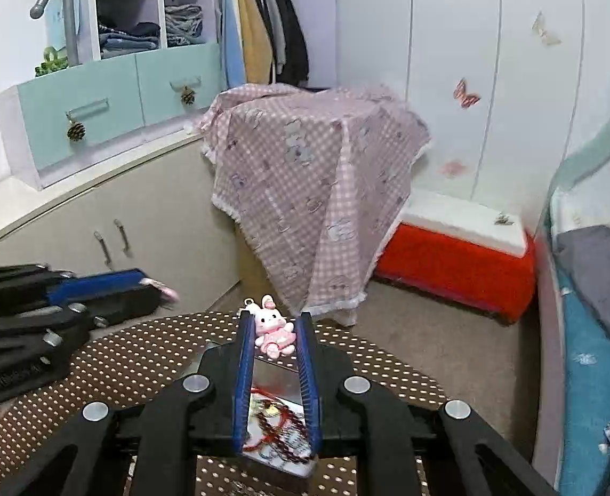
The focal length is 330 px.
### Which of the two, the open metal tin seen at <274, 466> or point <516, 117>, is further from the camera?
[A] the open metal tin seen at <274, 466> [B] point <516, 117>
[B] point <516, 117>

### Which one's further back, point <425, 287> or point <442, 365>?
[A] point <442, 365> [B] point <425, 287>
[B] point <425, 287>

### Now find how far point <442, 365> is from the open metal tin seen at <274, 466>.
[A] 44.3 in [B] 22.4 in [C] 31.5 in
[A] 44.3 in

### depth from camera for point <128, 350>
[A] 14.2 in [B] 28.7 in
[A] 14.2 in

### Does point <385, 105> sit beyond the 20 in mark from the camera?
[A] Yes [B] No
[A] Yes

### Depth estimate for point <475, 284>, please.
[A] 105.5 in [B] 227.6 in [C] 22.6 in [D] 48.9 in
[D] 48.9 in

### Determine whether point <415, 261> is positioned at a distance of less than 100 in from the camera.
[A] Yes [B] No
[A] Yes

